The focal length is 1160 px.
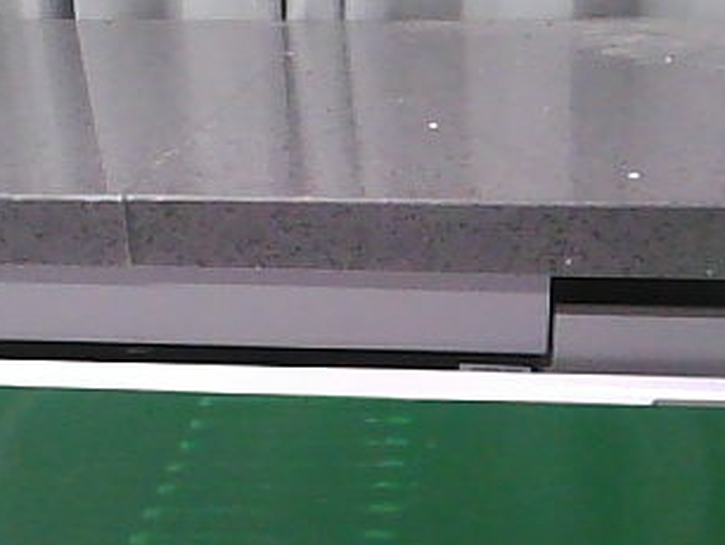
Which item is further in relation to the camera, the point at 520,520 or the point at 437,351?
the point at 437,351

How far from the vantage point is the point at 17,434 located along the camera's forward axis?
0.429 m

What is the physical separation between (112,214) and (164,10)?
2.306 ft

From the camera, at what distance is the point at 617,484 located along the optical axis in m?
0.379

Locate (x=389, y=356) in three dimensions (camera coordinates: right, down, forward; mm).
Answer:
(15, 47, 651)

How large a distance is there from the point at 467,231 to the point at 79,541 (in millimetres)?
298

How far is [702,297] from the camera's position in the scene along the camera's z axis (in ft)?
2.006

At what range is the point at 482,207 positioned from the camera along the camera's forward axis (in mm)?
595

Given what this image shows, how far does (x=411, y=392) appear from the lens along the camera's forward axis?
608 mm

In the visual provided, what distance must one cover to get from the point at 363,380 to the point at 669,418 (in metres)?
0.236

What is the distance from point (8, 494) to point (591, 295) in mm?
339

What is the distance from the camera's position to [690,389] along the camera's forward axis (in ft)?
1.980

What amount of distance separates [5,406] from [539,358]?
302 mm

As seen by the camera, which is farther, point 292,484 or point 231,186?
point 231,186

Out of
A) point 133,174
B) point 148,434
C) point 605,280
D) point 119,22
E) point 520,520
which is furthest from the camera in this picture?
point 119,22

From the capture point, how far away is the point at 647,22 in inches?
46.88

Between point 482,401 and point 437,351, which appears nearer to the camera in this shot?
point 482,401

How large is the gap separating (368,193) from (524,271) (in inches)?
3.62

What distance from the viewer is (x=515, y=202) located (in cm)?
59.4

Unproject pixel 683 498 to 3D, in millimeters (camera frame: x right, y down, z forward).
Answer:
(103, 73, 369)

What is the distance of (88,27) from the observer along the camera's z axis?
1.230 meters

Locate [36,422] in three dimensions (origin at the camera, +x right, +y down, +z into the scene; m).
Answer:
(-0.124, 0.057, 0.439)

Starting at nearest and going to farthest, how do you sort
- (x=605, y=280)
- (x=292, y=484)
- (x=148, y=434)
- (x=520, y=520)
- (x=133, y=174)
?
(x=520, y=520), (x=292, y=484), (x=148, y=434), (x=605, y=280), (x=133, y=174)
